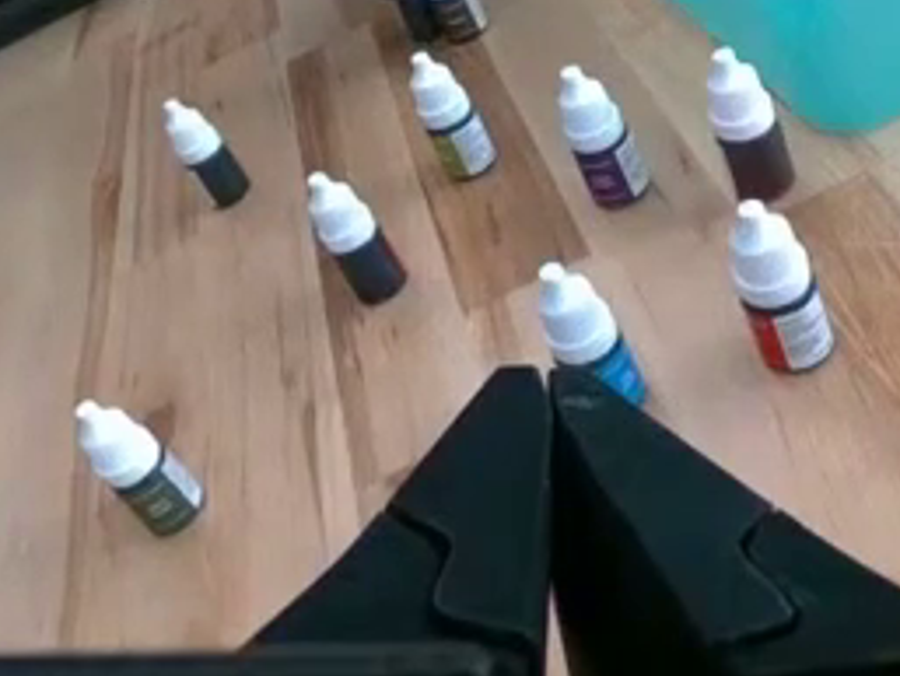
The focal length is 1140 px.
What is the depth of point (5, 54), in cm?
73.8
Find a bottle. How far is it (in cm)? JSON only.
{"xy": [127, 457], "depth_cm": 31.8}
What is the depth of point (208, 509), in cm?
33.7
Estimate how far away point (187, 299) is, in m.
0.428
